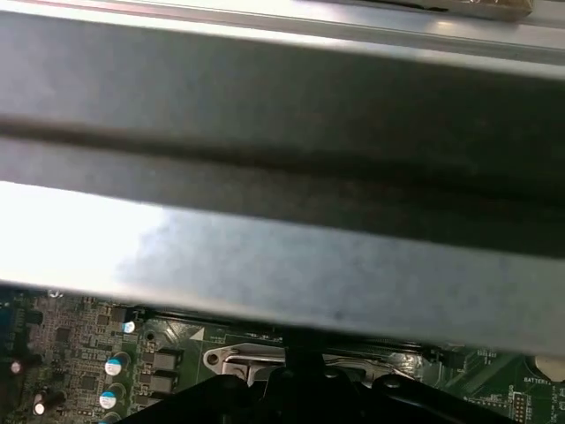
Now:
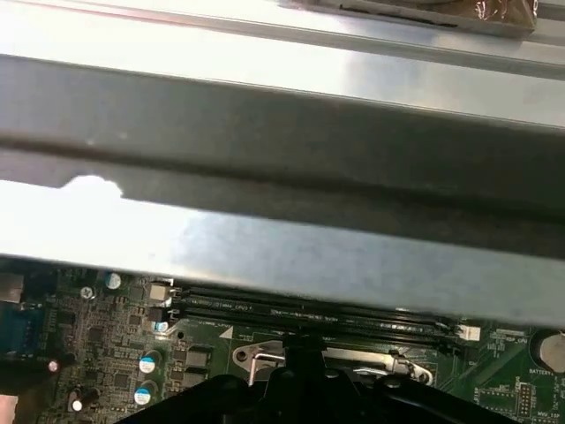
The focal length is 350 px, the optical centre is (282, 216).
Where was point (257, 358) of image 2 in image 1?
[227, 361]
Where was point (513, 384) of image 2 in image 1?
[506, 394]
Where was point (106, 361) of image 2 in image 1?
[73, 363]
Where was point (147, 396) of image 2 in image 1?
[113, 399]
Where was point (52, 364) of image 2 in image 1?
[15, 365]
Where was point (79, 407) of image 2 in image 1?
[41, 410]
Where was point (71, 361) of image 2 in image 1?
[38, 362]
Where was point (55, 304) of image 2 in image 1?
[22, 303]
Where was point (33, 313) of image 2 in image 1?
[1, 312]
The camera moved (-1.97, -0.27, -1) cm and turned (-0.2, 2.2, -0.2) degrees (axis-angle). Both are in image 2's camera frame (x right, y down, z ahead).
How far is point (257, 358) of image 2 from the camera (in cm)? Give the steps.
Match in image 1: (227, 361)
Lens distortion: small
Corrected for the turn = (227, 361) rotated by (0.2, -2.2, 0.2) degrees = (213, 360)
Parallax in x = 213 - 257 = -44 px
Pixels from centre = 213 - 282 = -69 px
Depth = (focal length × move right - pixels from centre × move ahead) / parallax = (350 × (-1.97) - (-69) × (-1)) / (-44) = (-689.5 - 69) / (-44) = -758.5 / (-44) = 17.2 cm
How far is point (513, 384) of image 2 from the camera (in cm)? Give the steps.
Match in image 1: (506, 394)
Lens distortion: small
Corrected for the turn = (506, 394) rotated by (0.2, -2.2, 0.2) degrees = (487, 389)
Parallax in x = 487 - 513 = -26 px
Pixels from centre = 487 - 282 = 205 px
Depth = (focal length × move right - pixels from centre × move ahead) / parallax = (350 × (-1.97) - 205 × (-1)) / (-26) = (-689.5 - (-205)) / (-26) = -484.5 / (-26) = 18.6 cm
